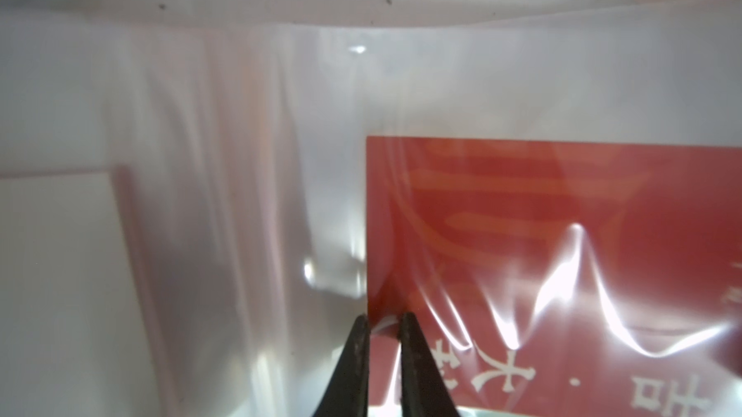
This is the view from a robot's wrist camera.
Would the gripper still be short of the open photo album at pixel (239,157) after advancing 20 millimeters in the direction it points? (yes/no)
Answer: no
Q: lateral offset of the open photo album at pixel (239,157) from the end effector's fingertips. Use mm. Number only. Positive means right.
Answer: -40
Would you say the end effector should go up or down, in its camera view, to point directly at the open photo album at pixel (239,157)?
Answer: up
